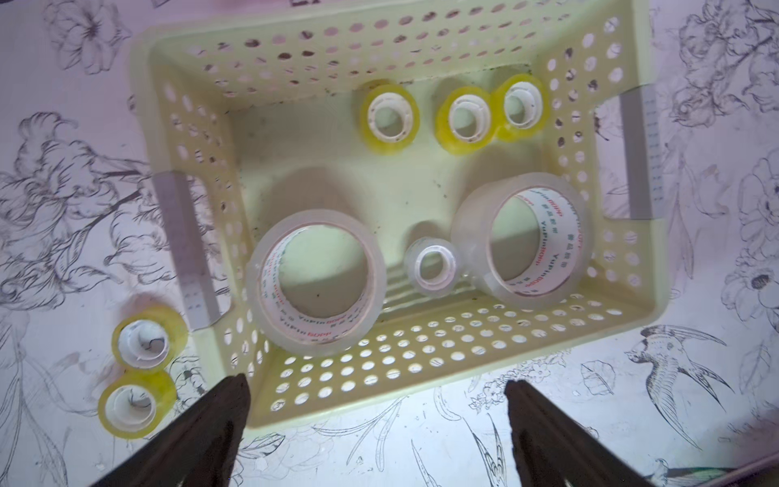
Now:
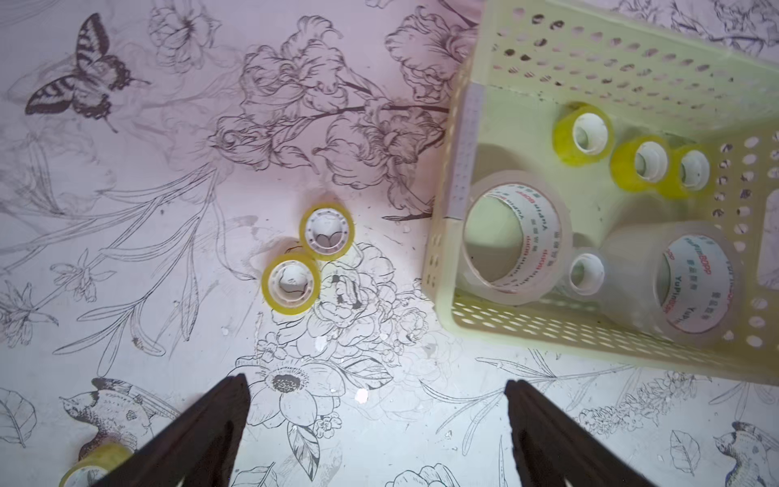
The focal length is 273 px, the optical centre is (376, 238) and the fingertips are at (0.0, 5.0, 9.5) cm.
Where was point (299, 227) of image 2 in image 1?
[113, 351]
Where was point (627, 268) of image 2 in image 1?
[472, 246]
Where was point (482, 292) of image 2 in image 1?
[306, 351]
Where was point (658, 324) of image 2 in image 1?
[511, 297]
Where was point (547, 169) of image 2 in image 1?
[364, 171]
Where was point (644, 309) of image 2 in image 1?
[492, 288]
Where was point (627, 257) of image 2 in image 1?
[473, 232]
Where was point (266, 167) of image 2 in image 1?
[63, 299]
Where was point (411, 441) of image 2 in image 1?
[325, 480]
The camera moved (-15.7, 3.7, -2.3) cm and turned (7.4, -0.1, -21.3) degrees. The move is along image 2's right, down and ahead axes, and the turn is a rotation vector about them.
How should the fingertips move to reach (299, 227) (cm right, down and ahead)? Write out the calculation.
In image 1: (113, 351)
Lens distortion: small
With the camera's turn undone = (113, 351) rotated by (-7.4, 0.1, 21.3) degrees = (73, 283)
Disparity in x = 73 − 299 = -226 px
Pixels from centre = 73 − 376 = -303 px
Depth = (focal length × move right − pixels from centre × move ahead) ÷ disparity = (273 × (-15.7) − (-303) × (-2.3)) ÷ (-226) = (-4286.1 − 696.9) ÷ (-226) = -4983 ÷ (-226) = 22.0 cm
Right of the camera = (x − centre x) × depth ÷ focal length = (299 − 376) × 22.0 ÷ 273 = -6.2 cm
Down from the camera = (y − centre y) × depth ÷ focal length = (227 − 238) × 22.0 ÷ 273 = -0.9 cm
From the fingertips = (right, down, depth) − fingertips = (-6.2, -0.9, 22.0) − (0.0, 5.0, 9.5) = (-6.2, -5.9, 12.5) cm
Is that point where the fingertips would close? no
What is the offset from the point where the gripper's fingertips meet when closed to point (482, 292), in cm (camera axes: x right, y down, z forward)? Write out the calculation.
In image 1: (306, 351)
Lens distortion: small
With the camera's turn undone = (306, 351) rotated by (-7.4, 0.1, 21.3) degrees = (257, 358)
Disparity in x = 257 − 482 = -225 px
Pixels from centre = 257 − 376 = -119 px
Depth = (focal length × move right − pixels from centre × move ahead) ÷ disparity = (273 × (-15.7) − (-119) × (-2.3)) ÷ (-225) = (-4286.1 − 273.7) ÷ (-225) = -4559.8 ÷ (-225) = 20.3 cm
Right of the camera ≈ 7.9 cm
Down from the camera ≈ 3.8 cm
From the fingertips = (right, down, depth) − fingertips = (7.9, 3.8, 20.3) − (0.0, 5.0, 9.5) = (7.9, -1.2, 10.8) cm
Is that point where the fingertips would close? no
